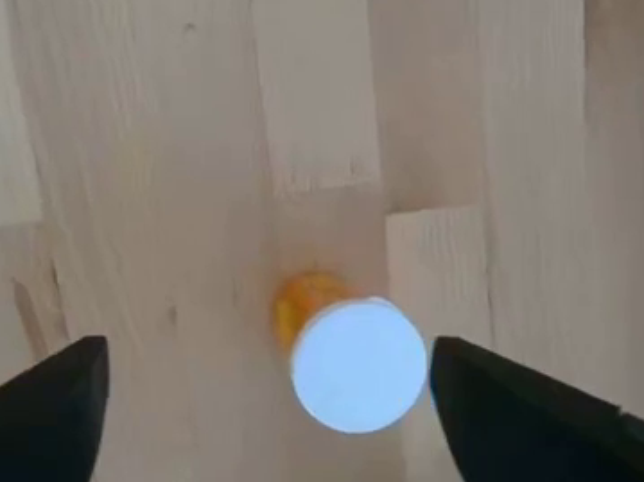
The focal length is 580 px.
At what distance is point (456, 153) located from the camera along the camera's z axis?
0.256m

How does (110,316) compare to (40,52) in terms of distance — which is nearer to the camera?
(40,52)

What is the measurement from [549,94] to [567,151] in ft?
0.085

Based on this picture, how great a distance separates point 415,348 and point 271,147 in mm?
101

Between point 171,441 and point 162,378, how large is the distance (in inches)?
1.18

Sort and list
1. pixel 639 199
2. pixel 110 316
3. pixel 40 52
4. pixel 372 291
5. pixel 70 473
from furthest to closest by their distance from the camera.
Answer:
pixel 639 199 → pixel 372 291 → pixel 110 316 → pixel 40 52 → pixel 70 473

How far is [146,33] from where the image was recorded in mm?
221

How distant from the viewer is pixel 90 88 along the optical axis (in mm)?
219

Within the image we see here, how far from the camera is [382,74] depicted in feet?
0.802

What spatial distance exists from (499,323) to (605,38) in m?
0.128

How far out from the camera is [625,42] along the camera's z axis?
266 mm

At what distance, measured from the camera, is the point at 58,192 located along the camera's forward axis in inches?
8.73

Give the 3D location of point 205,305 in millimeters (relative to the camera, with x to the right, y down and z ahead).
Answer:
(-50, 27, 242)

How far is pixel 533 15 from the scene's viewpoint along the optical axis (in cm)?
25.5

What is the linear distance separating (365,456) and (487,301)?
89 mm

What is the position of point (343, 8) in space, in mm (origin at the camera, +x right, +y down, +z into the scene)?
(8, -93, 237)

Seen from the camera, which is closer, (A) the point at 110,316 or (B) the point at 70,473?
(B) the point at 70,473

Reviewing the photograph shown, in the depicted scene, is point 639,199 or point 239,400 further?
point 639,199

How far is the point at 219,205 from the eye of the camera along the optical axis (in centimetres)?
23.7

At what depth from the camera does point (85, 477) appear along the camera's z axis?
0.085 m

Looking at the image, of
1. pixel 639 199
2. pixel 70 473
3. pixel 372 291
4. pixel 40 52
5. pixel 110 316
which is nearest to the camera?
pixel 70 473

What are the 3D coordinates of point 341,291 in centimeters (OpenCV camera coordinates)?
(0.7, 2.1, 24.0)

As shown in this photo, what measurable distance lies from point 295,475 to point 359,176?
13.8cm
